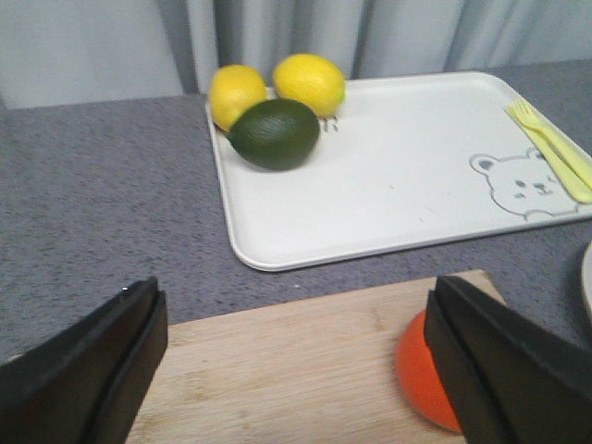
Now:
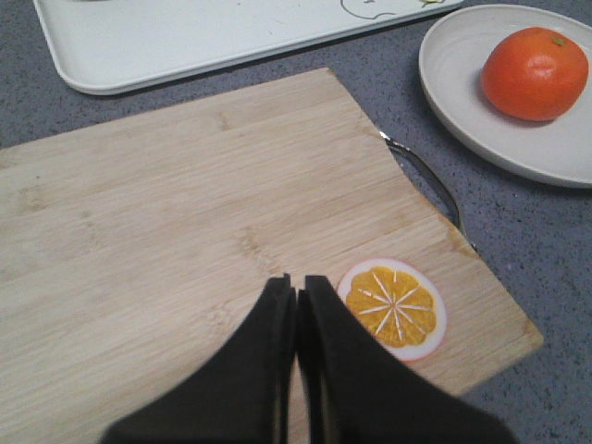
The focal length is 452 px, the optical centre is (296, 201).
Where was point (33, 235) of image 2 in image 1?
[196, 427]
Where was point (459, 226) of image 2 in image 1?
out of view
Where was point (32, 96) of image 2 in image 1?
[204, 262]
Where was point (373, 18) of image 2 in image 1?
[524, 214]
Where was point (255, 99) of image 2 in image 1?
[408, 299]
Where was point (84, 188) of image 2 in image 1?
[245, 379]
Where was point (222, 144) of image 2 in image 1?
[375, 348]
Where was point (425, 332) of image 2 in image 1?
out of view
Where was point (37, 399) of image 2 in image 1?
out of view
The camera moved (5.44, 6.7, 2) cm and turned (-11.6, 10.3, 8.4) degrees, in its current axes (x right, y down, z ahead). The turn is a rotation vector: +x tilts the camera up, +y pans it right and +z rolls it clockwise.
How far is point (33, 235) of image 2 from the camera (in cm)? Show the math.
Same point in image 1: (196, 427)
Lens distortion: small
With the camera's turn undone = (196, 427) rotated by (11.6, -10.3, -8.4) degrees = (146, 347)
Shift in x = 146 − 33 = 113 px
Pixels from centre = 146 − 296 = -150 px
Depth = (focal length × move right − pixels from centre × move ahead) / shift = (452 × 5.44 − (-150) × 2) / 113 = (2458.88 − (-300)) / 113 = 2758.88 / 113 = 24.4 cm
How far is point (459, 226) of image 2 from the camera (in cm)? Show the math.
Same point in image 1: out of view, so can't triangulate
Depth ≈ 29.2 cm
